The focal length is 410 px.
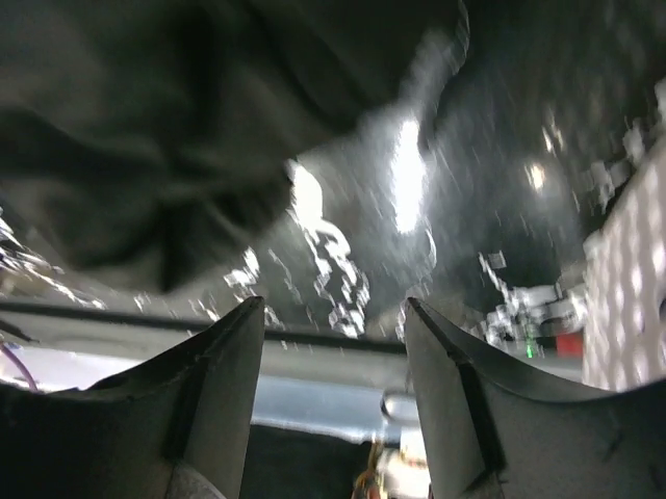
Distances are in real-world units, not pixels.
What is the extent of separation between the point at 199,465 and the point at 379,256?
137 mm

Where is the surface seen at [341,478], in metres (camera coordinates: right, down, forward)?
(0.010, 0.506, 0.909)

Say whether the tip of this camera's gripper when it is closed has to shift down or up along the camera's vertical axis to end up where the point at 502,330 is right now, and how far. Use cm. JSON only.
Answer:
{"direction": "down", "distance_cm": 2.9}

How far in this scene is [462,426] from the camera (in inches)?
3.24

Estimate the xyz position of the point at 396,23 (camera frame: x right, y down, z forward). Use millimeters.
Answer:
(15, -58, 102)

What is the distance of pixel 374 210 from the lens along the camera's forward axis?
171mm

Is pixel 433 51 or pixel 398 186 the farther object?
pixel 398 186

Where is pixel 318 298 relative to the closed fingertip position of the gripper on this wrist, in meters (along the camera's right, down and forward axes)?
(-0.010, 0.009, 0.108)

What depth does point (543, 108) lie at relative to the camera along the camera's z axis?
118 millimetres

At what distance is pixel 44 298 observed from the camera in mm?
337

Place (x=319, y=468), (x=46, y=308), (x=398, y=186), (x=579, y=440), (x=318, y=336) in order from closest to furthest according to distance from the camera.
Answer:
1. (x=579, y=440)
2. (x=398, y=186)
3. (x=318, y=336)
4. (x=46, y=308)
5. (x=319, y=468)

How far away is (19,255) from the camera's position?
26.5 centimetres

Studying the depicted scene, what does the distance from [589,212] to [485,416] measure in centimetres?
11.8

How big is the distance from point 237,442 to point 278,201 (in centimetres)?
9.8

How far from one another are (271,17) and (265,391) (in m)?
0.493

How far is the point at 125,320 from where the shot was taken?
35.9cm

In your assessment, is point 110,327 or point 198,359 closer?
point 198,359

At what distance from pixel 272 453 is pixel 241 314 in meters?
0.950

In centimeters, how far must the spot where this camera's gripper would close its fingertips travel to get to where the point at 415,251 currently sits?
6.3

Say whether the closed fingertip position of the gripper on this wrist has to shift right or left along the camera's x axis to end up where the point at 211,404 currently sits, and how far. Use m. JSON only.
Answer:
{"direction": "left", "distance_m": 0.026}

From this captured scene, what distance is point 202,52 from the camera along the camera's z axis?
11.4cm

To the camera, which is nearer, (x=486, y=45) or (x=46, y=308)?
(x=486, y=45)

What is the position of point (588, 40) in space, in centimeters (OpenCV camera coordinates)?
(6.2, -5.3, 9.9)

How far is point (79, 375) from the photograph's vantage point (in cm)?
59.9

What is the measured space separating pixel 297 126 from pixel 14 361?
610mm

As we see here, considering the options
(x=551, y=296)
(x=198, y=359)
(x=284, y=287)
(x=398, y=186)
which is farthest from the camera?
(x=284, y=287)

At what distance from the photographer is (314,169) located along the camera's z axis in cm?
15.4
